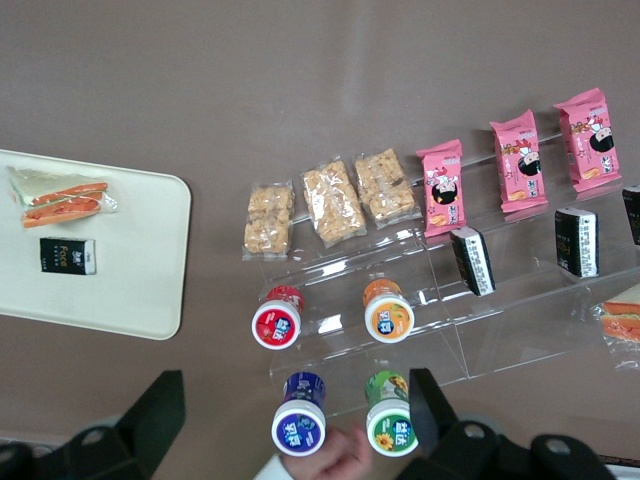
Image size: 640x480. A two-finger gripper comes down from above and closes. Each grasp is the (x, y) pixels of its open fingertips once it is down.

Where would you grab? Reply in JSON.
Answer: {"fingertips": [[356, 320], [417, 301]]}

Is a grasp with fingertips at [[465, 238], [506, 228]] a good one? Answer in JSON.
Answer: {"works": false, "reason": "finger_hits_object"}

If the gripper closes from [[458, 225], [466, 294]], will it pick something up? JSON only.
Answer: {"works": true}

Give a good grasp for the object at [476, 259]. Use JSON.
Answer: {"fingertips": [[450, 264], [489, 253]]}

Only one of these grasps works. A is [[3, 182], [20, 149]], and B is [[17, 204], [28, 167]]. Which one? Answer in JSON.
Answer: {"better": "B", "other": "off_balance"}

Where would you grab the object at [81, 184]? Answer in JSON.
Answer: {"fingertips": [[12, 198], [26, 162]]}

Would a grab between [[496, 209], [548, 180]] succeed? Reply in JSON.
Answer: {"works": true}

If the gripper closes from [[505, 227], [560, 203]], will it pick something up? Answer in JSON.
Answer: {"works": false, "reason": "slips"}

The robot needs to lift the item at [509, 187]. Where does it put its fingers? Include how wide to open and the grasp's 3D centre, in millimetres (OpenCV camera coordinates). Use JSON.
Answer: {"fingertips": [[481, 188], [545, 168]], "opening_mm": 89, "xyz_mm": [260, -85, 527]}

